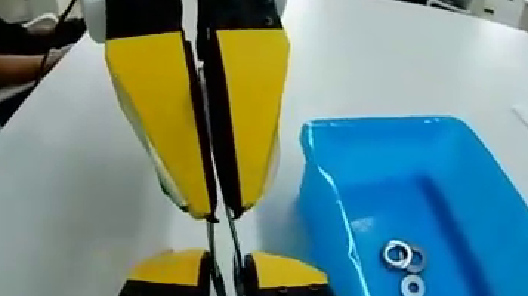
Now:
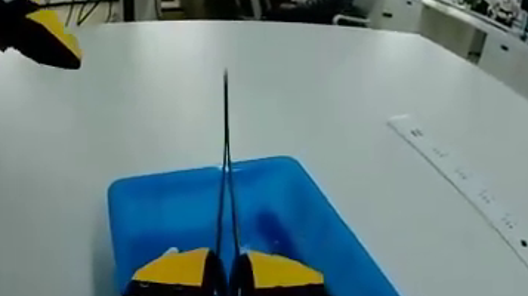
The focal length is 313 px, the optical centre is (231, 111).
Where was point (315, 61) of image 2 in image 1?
[442, 42]
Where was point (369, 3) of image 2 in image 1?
out of view
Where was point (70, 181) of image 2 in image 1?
hidden
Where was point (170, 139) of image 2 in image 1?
[324, 97]
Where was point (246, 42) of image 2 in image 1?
[375, 16]
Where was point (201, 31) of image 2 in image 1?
[330, 2]
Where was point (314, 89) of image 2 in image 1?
[446, 68]
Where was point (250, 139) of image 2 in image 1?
[399, 106]
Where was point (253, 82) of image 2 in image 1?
[391, 53]
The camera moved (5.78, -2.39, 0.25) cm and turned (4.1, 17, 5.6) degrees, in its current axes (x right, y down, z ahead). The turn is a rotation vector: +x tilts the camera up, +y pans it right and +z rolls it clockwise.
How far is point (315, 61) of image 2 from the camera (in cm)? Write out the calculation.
In image 1: (442, 42)
Lens distortion: too large to triangulate
Depth by eye ≈ 52.8 cm
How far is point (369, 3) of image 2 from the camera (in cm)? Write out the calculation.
In image 1: out of view, so can't triangulate
Depth by eye ≈ 205.4 cm
